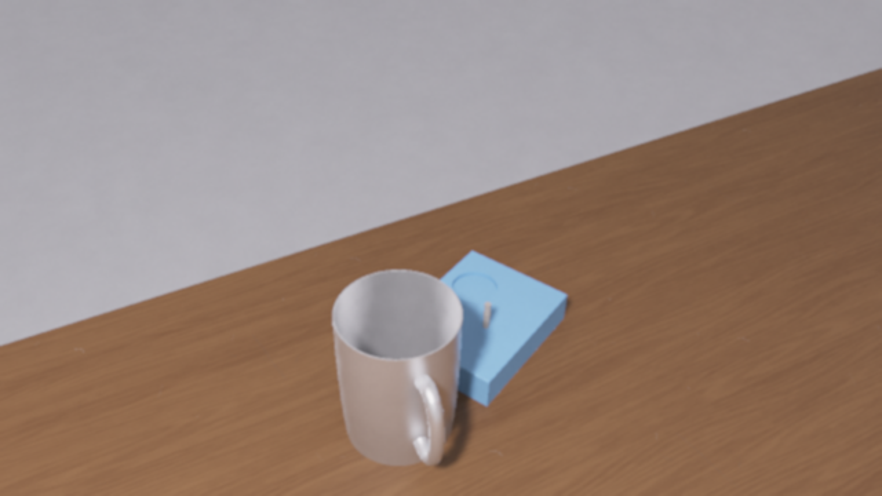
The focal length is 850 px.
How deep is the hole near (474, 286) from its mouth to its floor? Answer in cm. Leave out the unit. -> 0.4
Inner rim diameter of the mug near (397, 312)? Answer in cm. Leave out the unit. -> 8.1
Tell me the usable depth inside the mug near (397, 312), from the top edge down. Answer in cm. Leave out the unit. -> 10.7
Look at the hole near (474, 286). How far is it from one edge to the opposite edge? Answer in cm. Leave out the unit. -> 3.7
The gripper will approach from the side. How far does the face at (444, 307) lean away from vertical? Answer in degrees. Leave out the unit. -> 0
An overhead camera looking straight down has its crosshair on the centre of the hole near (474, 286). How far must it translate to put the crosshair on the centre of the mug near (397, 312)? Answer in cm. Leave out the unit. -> 13.0
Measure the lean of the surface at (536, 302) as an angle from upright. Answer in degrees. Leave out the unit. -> 90
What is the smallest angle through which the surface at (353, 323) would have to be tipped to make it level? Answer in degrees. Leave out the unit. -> 89
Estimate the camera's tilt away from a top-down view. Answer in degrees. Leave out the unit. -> 50
